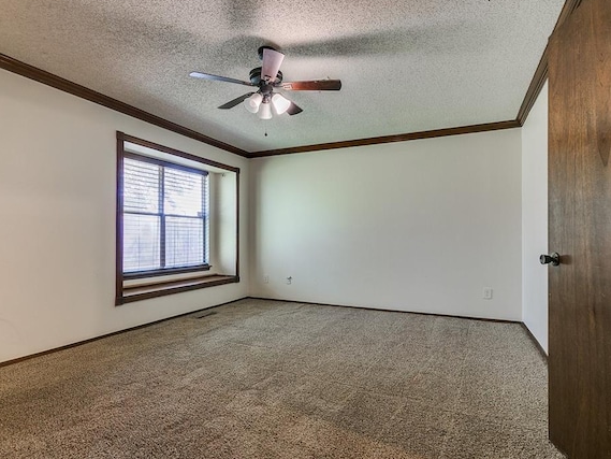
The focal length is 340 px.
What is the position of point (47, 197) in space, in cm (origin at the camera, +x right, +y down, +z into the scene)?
(-219, -28, 280)

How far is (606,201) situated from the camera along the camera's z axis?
51.8 inches

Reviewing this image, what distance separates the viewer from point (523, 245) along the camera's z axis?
3842 millimetres

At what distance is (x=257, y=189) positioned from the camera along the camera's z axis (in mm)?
5443

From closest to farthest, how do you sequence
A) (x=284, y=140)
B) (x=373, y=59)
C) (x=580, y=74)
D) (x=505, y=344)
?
(x=580, y=74) → (x=373, y=59) → (x=505, y=344) → (x=284, y=140)

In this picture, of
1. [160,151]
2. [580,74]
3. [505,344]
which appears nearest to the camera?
[580,74]

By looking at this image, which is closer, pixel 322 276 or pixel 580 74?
pixel 580 74

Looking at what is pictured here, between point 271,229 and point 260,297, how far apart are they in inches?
43.2

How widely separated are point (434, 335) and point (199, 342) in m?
2.31

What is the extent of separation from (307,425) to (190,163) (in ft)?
12.5

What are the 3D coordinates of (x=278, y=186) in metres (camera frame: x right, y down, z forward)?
(-0.43, -0.68, 5.27)

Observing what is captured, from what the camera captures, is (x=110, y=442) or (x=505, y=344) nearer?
(x=110, y=442)

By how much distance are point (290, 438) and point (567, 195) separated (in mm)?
1743

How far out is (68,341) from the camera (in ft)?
9.65

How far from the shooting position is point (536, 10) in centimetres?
199

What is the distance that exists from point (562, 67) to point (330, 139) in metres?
3.21

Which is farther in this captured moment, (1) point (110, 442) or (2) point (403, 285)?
(2) point (403, 285)

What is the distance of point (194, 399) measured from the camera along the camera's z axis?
2.06 metres

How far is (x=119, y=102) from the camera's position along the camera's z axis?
3326 mm

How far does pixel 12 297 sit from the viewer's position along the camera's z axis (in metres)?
2.57

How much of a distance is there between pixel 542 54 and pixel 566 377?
2209 mm

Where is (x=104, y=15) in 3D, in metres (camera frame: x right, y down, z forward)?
(-1.22, -1.30, 2.00)

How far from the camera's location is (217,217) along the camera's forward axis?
533 centimetres
